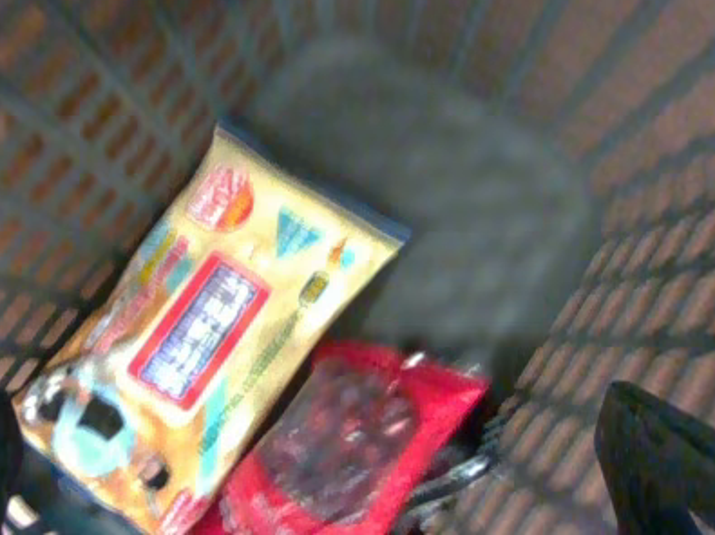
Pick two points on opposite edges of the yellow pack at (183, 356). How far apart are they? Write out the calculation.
Physical size ≈ 20.9 cm
Endpoints: (85, 490), (309, 186)
Apparent size = √((309 - 85)² + (490 - 186)²) = 378 px
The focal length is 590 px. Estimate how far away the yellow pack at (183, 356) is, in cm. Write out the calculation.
Distance = focal length · physical size / apparent size = 590 · 20.9 / 378 = 32.6 cm
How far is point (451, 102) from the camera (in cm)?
37.7
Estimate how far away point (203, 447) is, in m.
0.315
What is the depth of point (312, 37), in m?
0.374
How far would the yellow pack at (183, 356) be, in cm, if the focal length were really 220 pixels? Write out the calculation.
Distance = focal length · physical size / apparent size = 220 · 20.9 / 378 = 12.2 cm
